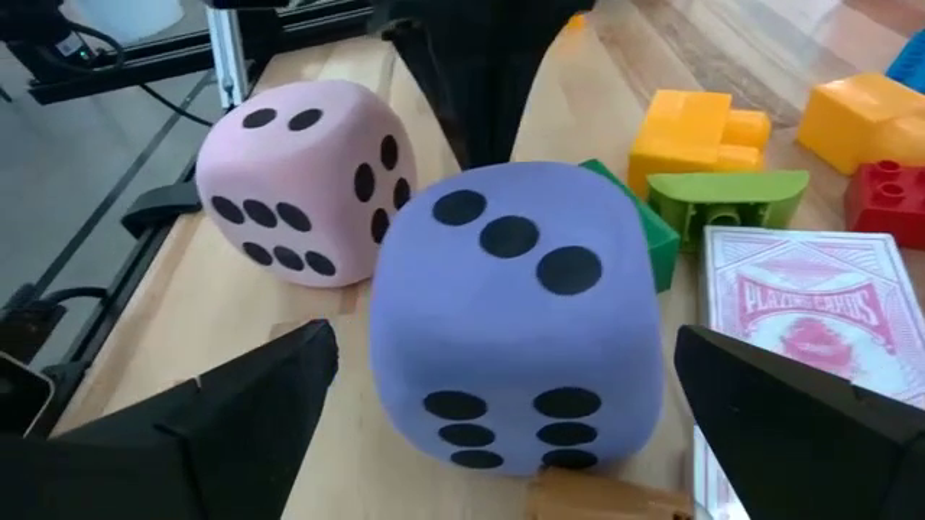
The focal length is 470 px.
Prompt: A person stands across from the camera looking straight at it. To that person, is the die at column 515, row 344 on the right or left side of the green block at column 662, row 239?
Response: right

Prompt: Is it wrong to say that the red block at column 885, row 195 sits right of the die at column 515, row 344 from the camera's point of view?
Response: no

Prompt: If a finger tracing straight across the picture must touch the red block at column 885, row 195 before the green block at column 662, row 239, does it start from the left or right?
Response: right

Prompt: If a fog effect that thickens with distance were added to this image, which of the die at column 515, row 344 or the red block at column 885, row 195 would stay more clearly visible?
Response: the die

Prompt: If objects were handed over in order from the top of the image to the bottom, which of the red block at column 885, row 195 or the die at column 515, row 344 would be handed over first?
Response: the red block

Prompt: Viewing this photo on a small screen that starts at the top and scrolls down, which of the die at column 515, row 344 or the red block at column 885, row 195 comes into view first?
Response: the red block

